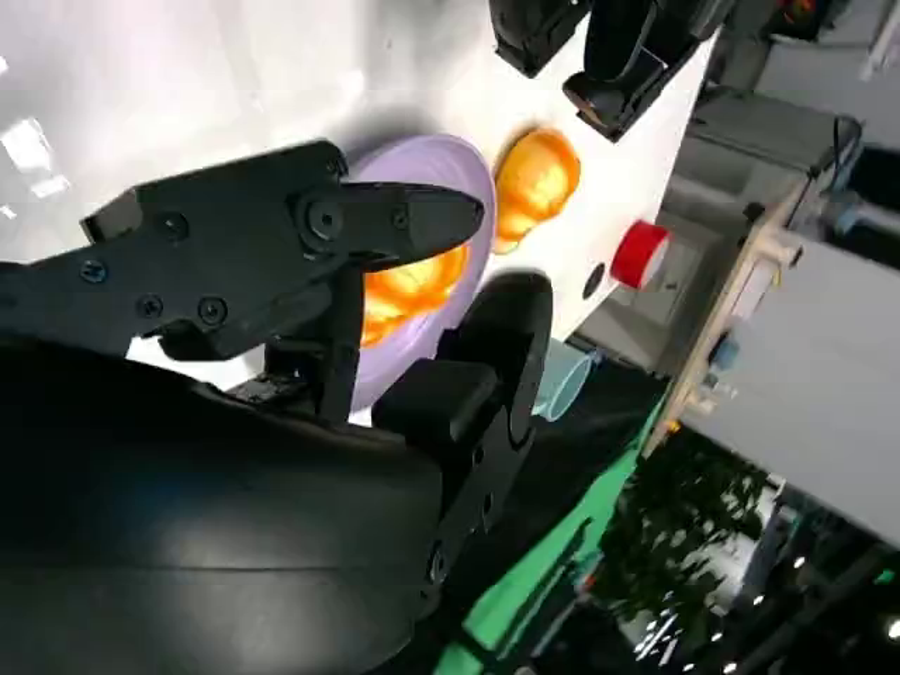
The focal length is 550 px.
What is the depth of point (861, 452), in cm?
212.4
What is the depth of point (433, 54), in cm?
31.0
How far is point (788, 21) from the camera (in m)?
1.990
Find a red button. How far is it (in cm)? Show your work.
Location: (641, 255)
Endpoints: (624, 285), (654, 225)
Size in pixels = √((654 − 624)² + (285 − 225)²) = 67 px
Physical size ≈ 9.3 cm
Depth = focal length × physical size ÷ size in pixels = 550 × 9.3 ÷ 67 = 76.3 cm
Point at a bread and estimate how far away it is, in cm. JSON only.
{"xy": [408, 287], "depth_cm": 32.3}
